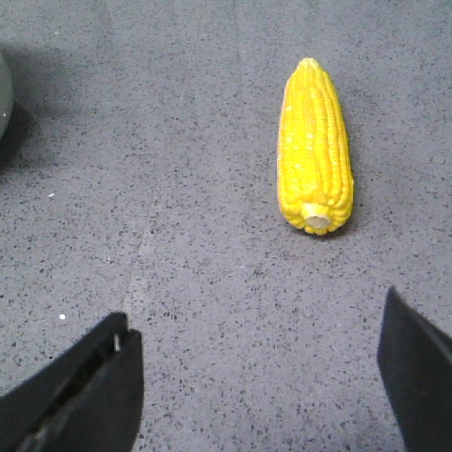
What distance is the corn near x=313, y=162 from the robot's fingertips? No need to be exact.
Approx. 8 inches
